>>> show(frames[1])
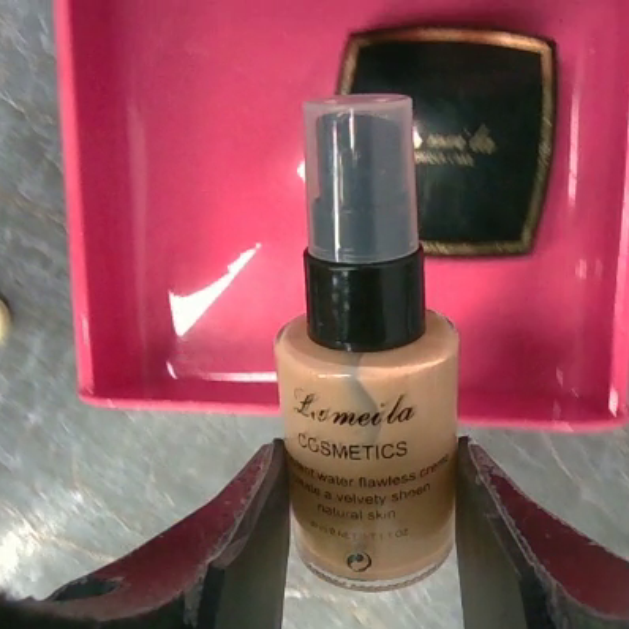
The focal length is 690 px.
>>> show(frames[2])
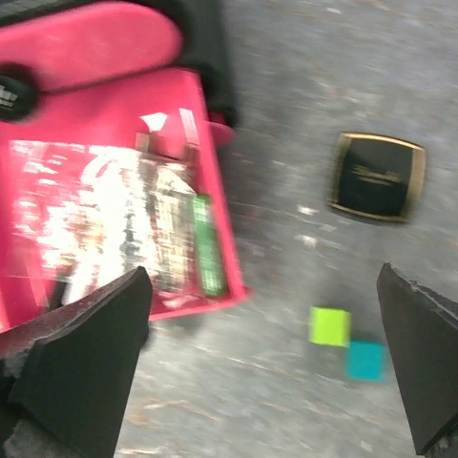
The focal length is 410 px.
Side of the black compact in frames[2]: right.
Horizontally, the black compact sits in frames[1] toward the right.
